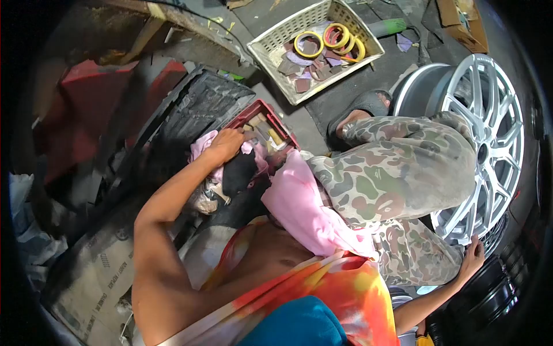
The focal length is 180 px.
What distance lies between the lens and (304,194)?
28.1 cm

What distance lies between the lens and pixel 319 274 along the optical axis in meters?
0.21

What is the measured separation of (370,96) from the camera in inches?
19.31

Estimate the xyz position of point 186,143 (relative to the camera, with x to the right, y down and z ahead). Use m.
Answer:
(-0.290, -0.113, 0.477)

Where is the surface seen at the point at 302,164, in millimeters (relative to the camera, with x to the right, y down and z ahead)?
(40, -28, 327)

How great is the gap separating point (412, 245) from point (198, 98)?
0.63m

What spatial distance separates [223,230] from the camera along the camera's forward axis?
0.46 metres

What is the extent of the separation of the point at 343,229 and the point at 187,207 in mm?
484

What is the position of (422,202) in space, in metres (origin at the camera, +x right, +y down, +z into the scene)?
(0.190, 0.031, 0.182)

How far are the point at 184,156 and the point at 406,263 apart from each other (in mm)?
729

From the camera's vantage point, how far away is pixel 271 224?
1.214ft

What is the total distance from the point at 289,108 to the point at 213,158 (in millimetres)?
355

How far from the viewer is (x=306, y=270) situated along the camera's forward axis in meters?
0.21

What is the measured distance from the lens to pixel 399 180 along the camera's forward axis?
20.1 cm

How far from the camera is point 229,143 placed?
0.43 meters

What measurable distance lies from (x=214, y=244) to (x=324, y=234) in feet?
0.96

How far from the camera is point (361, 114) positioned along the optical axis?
0.51 metres
